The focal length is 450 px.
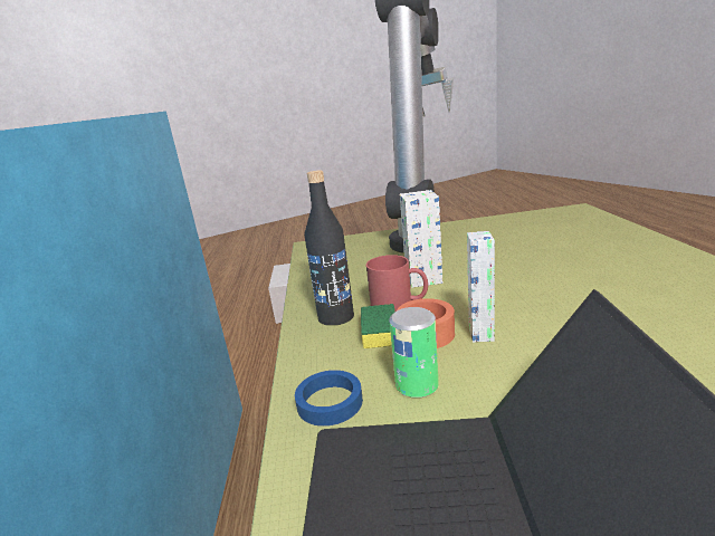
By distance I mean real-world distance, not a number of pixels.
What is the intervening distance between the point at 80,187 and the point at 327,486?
653 mm

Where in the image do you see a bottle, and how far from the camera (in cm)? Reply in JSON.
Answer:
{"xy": [327, 258], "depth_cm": 84.5}

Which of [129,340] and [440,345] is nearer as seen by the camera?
[440,345]

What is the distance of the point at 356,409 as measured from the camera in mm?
647

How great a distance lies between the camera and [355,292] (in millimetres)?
1035

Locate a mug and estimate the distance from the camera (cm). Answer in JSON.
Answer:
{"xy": [392, 281], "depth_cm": 87.0}

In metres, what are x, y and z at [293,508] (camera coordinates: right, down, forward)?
(-0.073, 0.275, 0.510)

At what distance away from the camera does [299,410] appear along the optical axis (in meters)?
0.645

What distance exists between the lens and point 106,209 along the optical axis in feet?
2.826

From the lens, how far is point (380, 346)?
0.803 m

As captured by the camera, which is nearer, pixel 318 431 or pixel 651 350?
pixel 651 350

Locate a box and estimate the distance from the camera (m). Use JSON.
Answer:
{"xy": [422, 236], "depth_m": 0.979}

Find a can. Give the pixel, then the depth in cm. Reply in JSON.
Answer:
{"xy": [415, 352], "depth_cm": 63.0}

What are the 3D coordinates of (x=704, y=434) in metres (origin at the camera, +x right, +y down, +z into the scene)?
(0.259, 0.125, 0.334)

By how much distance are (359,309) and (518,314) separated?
1.048ft

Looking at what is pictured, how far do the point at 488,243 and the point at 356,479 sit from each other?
403 mm

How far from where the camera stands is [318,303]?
89.2cm

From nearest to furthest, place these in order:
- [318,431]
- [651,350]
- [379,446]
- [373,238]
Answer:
[651,350], [379,446], [318,431], [373,238]

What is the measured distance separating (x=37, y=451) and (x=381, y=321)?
21.30 inches

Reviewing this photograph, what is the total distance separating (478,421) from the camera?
0.589 meters

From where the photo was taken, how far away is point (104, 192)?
0.862 meters
